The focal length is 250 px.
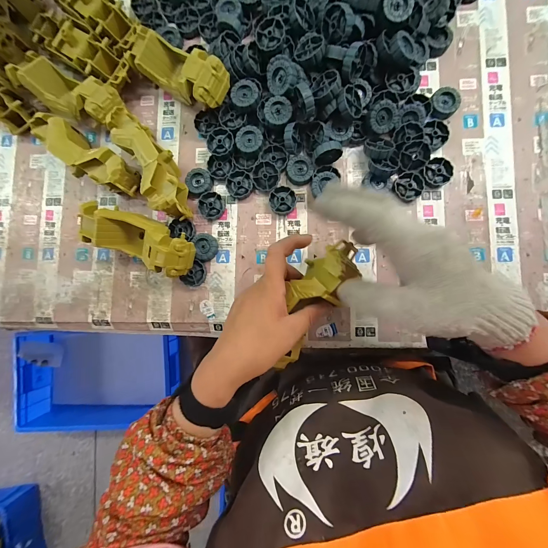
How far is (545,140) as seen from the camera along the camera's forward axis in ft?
1.137

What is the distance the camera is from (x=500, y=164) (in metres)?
0.349

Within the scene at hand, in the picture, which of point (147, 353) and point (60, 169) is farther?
point (147, 353)

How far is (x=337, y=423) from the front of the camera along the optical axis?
0.259 metres

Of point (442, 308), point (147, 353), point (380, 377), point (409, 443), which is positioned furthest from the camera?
point (147, 353)

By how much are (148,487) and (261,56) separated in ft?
1.709

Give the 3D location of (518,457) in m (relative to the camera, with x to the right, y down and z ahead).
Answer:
(0.176, 0.132, 0.182)

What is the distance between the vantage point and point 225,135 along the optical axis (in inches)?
14.08

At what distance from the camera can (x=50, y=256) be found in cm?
40.7

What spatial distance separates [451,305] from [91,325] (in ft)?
1.534

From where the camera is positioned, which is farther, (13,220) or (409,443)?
(13,220)

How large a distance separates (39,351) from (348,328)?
4.401ft

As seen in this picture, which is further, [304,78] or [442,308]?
[304,78]

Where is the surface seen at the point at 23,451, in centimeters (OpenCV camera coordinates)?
(-119.7, 84.8, 120.9)

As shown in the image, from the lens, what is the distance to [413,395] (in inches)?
10.24

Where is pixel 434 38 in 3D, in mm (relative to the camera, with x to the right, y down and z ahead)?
(224, -329, 354)

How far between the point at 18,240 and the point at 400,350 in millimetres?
618

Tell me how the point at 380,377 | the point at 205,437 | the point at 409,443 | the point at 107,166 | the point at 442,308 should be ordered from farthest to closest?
1. the point at 107,166
2. the point at 380,377
3. the point at 205,437
4. the point at 409,443
5. the point at 442,308

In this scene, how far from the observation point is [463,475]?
18.0 centimetres

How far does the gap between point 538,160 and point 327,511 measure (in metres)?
0.489

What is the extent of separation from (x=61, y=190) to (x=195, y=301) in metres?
0.290

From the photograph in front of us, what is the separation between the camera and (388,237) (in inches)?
7.97

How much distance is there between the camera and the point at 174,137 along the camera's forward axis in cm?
39.1
